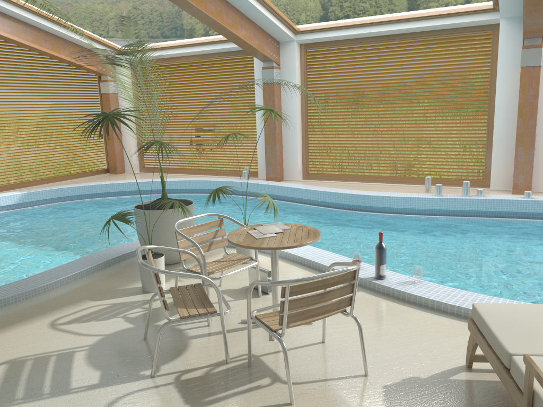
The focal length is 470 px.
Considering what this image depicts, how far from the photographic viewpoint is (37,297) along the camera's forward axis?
4.35 meters

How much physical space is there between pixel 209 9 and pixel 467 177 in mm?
12620

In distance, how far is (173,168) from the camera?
41.8 feet

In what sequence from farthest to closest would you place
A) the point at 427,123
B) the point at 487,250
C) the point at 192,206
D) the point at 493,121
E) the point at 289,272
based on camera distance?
the point at 427,123 → the point at 493,121 → the point at 487,250 → the point at 192,206 → the point at 289,272

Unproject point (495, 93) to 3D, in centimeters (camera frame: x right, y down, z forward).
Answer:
(413, -203, 868)

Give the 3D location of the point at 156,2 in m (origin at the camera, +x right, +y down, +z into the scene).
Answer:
(-4.26, -7.41, 17.37)

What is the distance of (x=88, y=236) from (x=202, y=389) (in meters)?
5.34

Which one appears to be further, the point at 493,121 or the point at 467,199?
the point at 493,121

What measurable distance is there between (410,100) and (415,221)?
3162 millimetres

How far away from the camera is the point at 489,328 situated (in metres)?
2.57

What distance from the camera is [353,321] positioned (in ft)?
12.0

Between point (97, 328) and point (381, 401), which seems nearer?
point (381, 401)

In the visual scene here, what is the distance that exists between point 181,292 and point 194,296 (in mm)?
129

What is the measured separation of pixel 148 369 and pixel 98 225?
18.5 ft

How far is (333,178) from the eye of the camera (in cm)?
1052

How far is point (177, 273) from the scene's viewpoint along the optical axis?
114 inches

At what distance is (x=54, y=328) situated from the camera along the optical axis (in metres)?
3.70

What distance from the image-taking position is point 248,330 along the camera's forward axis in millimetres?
2989

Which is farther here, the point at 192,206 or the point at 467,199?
the point at 467,199

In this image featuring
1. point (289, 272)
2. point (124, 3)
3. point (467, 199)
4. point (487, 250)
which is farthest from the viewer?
point (124, 3)

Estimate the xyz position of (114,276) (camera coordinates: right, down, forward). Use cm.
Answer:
(-162, 75, 483)

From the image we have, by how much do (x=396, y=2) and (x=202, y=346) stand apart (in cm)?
1626

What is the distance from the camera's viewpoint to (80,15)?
16588 mm
